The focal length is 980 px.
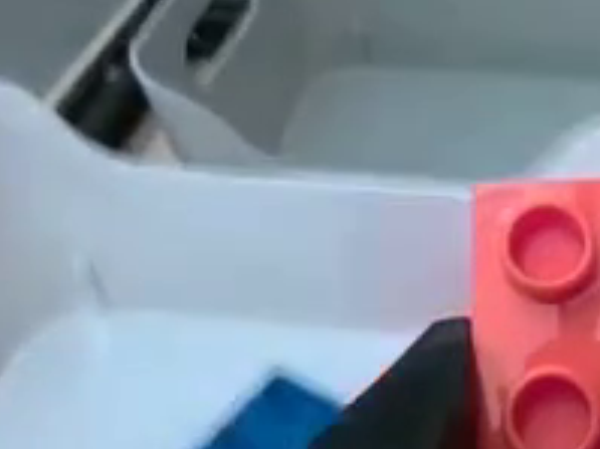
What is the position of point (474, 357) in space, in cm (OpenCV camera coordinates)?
(1.7, 1.3, 9.4)

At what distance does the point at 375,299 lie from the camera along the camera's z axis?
279mm

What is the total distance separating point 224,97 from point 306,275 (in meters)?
0.089

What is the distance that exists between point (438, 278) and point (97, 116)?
160 mm

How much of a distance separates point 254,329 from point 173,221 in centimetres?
4.2

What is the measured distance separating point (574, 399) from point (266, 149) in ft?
0.921

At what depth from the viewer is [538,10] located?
0.354 metres

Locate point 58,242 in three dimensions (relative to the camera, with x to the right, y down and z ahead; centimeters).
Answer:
(-6.3, 0.5, 28.9)

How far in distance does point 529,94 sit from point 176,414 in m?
0.177

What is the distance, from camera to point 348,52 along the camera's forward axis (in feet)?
1.261

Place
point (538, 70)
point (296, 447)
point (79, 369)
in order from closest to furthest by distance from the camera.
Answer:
point (296, 447), point (79, 369), point (538, 70)

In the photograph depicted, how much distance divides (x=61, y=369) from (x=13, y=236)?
0.042 metres

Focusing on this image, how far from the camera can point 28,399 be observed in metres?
0.291

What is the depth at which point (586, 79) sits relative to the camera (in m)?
0.365

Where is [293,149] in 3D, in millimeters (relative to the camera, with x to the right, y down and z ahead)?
(-1, -27, 364)

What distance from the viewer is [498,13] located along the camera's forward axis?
359mm

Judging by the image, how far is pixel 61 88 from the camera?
395 millimetres

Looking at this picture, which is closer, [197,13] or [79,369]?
[79,369]

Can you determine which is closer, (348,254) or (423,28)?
(348,254)

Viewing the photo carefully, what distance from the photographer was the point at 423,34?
37.2 cm

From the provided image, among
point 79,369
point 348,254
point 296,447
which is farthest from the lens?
point 79,369

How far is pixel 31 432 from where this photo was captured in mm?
285
